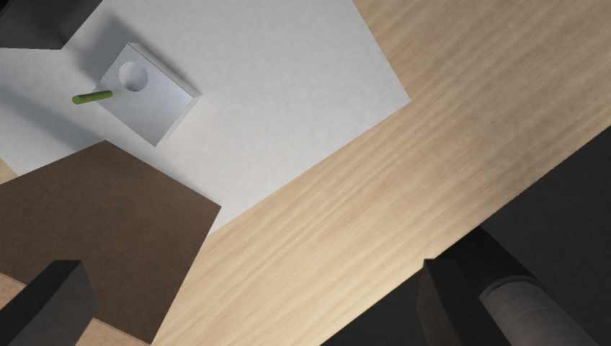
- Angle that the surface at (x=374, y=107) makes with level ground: 0 degrees
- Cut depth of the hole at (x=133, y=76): 1.0 centimeters
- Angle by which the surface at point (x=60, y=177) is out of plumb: 0 degrees
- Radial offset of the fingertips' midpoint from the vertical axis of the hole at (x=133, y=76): 14.3 centimeters
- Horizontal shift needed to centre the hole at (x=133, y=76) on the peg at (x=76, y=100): 2.8 centimeters
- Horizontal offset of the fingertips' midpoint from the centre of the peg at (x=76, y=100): 16.2 centimeters
